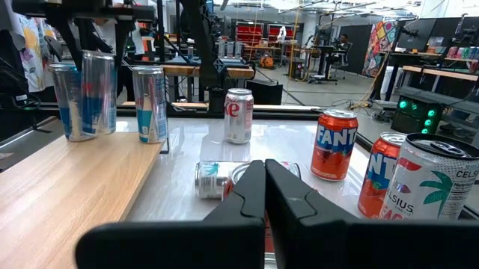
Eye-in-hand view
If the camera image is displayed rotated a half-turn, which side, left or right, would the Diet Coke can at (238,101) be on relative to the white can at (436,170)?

Right

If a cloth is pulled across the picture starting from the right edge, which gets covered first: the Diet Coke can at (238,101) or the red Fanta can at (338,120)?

The red Fanta can

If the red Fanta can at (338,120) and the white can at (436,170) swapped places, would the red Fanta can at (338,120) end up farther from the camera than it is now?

No

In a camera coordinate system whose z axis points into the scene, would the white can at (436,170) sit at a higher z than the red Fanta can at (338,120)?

No

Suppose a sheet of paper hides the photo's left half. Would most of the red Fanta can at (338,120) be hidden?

No

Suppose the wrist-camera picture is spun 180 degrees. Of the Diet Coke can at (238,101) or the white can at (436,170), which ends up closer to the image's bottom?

The Diet Coke can

